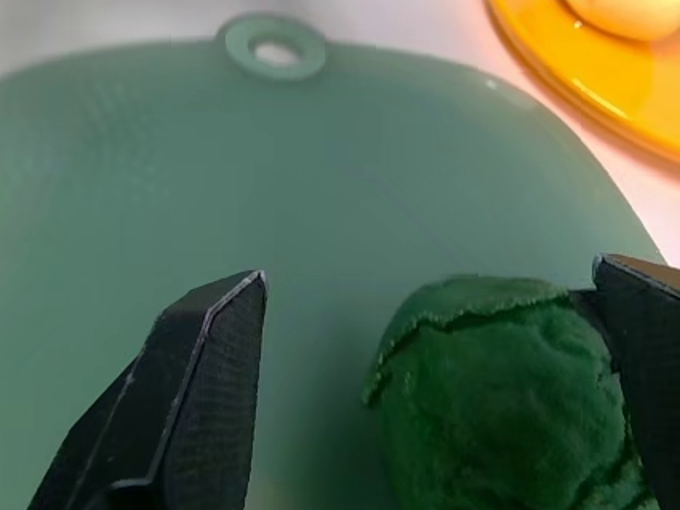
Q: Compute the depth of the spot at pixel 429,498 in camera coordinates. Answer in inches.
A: 4.2
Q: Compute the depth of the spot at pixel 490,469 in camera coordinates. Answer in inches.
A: 3.9
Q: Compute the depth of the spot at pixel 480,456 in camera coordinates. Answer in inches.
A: 4.0
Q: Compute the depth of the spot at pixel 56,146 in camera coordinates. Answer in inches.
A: 7.1
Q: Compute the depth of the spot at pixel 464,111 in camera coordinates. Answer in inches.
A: 9.0
